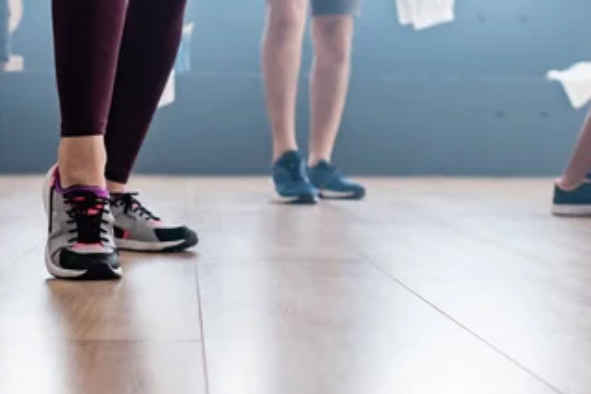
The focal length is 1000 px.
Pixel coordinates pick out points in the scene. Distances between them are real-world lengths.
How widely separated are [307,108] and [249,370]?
362cm

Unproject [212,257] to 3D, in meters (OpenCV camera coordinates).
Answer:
(-0.11, 0.08, 1.27)

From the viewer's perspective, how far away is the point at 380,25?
479 centimetres

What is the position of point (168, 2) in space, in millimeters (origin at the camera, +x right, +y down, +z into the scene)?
(-161, -246, 1250)

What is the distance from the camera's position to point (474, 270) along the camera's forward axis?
1.18 meters

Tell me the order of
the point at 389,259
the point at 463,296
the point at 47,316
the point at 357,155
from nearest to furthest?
1. the point at 47,316
2. the point at 463,296
3. the point at 389,259
4. the point at 357,155

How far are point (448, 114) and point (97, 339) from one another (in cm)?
374

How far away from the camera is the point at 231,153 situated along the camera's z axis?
418cm

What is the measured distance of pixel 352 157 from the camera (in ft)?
14.1

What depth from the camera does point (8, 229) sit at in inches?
64.1

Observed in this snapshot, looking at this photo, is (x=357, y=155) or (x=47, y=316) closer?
(x=47, y=316)

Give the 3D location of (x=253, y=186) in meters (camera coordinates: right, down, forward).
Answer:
(-0.14, -0.03, 3.25)

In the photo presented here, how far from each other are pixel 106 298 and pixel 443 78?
141 inches

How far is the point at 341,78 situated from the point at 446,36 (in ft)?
7.42

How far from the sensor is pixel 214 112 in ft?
13.7

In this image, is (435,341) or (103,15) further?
(103,15)

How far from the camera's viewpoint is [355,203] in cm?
246

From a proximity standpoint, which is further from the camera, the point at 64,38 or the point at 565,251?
the point at 565,251

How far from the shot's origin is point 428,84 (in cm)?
434

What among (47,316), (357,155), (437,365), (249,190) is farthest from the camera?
(357,155)

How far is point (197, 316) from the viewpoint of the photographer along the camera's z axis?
2.72ft

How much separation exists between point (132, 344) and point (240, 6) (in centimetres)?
422

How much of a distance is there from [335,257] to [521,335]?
54 cm
